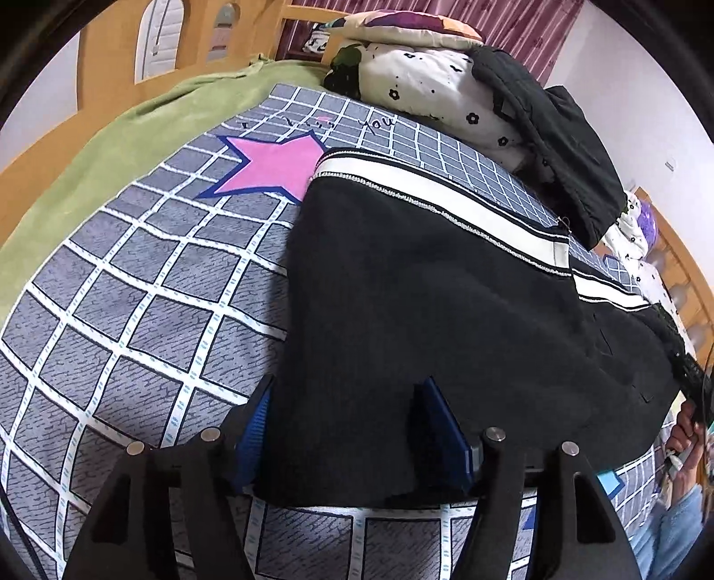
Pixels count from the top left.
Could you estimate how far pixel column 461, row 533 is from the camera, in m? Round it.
0.09 m or so.

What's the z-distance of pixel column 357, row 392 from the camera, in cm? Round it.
I'd say 11 cm.

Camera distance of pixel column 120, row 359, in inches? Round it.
Pixel column 120, row 359 sits about 4 in away.

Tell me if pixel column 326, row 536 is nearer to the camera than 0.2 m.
yep

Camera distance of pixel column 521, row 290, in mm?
About 189 mm from the camera.

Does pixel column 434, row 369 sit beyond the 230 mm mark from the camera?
nope

